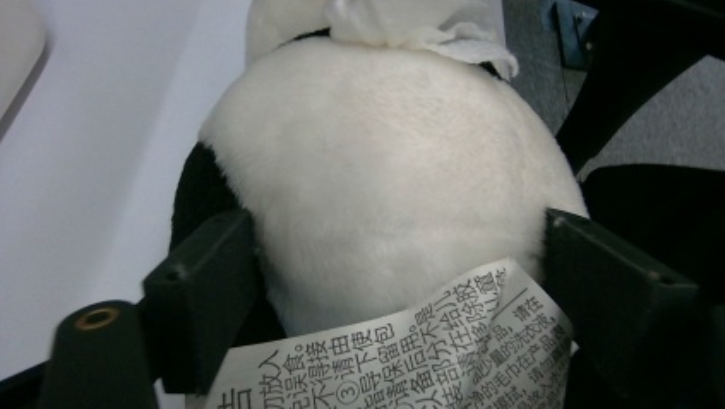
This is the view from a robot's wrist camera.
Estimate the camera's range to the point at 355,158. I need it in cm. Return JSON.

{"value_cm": 10.5}

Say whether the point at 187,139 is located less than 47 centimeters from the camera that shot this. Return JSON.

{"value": true}

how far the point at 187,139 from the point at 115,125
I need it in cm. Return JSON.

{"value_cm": 4.7}

